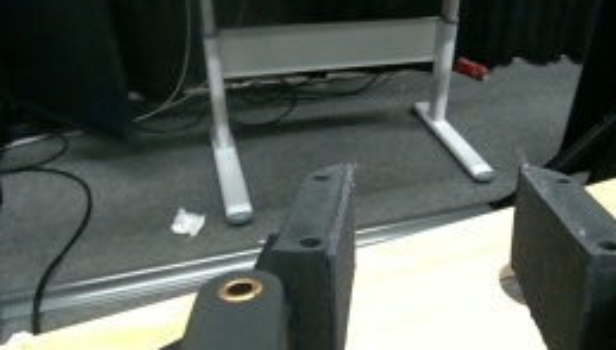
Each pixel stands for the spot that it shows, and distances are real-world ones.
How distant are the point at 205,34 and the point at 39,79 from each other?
524 mm

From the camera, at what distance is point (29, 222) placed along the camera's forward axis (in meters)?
1.423

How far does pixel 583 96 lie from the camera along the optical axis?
4.297 feet

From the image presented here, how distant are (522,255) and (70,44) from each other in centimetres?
150.1

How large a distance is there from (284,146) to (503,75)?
110.4cm

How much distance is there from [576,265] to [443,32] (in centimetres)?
167.4

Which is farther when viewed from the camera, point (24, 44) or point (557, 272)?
point (24, 44)

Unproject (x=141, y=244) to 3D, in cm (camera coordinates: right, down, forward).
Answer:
(-40.3, 17.1, 134.5)

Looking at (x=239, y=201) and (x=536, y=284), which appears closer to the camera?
(x=536, y=284)

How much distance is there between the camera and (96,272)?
1269mm

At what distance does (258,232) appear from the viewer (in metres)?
1.365

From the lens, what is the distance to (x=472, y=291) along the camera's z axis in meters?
0.386

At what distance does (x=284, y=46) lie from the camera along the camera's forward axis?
5.177 feet

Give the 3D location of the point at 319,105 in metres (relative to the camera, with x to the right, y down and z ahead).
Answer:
(0.050, -0.255, 1.929)

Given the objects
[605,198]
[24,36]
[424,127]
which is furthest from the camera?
[424,127]

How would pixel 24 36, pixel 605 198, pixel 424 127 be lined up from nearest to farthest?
pixel 605 198, pixel 24 36, pixel 424 127

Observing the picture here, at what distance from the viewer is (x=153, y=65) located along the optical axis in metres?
1.845

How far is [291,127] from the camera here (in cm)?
180.5

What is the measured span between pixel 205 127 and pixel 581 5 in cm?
176.9

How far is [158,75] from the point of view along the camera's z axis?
6.132 feet

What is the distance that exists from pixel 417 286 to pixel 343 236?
0.327m

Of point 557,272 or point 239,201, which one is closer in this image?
point 557,272

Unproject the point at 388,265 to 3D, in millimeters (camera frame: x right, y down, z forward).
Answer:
(66, 73, 412)
